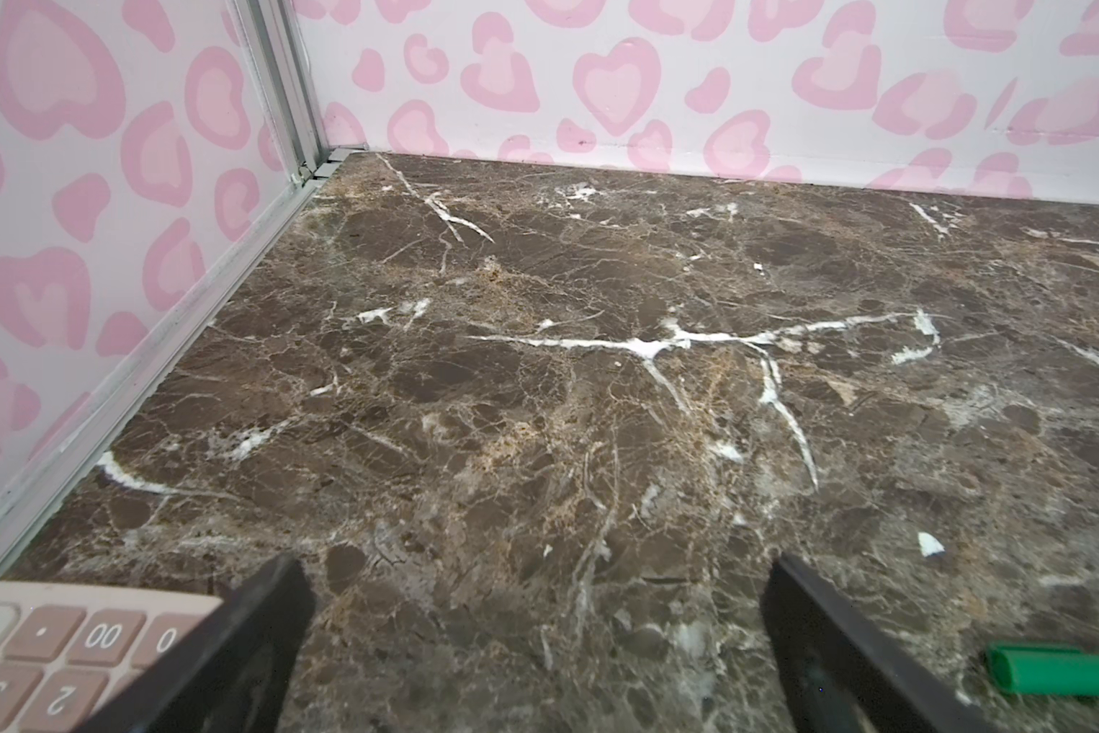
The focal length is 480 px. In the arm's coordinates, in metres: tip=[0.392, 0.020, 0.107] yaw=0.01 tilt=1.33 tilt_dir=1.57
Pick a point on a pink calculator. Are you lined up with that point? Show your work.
Pink calculator: pixel (6, 660)
Spot straight below the gripper: (521, 717)
Offset right in the picture ≈ -0.166 m
Offset up in the picture ≈ 0.012 m
Picture right, in the arm's axes = (cos(yaw), sin(yaw)) = (cos(0.01), sin(0.01)) = (1.000, 0.010)
Picture up, in the arm's axes = (-sin(yaw), cos(yaw)) = (-0.010, 1.000)
Move = offset right * picture right + offset up * picture up = -0.166 * (1.000, 0.010) + 0.012 * (-0.010, 1.000) = (-0.166, 0.010) m
Target = tip + move = (0.392, 0.020) + (-0.166, 0.010) = (0.226, 0.030) m
Distance to move = sqrt((-0.166)^2 + 0.010^2) = 0.166 m
Lined up (within 0.02 m)? 0.166 >= 0.02, so no
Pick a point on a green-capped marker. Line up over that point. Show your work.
Green-capped marker: pixel (1054, 671)
Spot straight below the gripper: (521, 717)
Offset right in the picture ≈ 0.178 m
Offset up in the picture ≈ 0.007 m
Picture right, in the arm's axes = (cos(yaw), sin(yaw)) = (cos(0.01), sin(0.01)) = (1.000, 0.010)
Picture up, in the arm's axes = (-sin(yaw), cos(yaw)) = (-0.010, 1.000)
Move = offset right * picture right + offset up * picture up = 0.178 * (1.000, 0.010) + 0.007 * (-0.010, 1.000) = (0.178, 0.009) m
Target = tip + move = (0.392, 0.020) + (0.178, 0.009) = (0.570, 0.029) m
Distance to move = sqrt(0.178^2 + 0.009^2) = 0.178 m
Already lined up (within 0.02 m)? 0.178 >= 0.02, so no
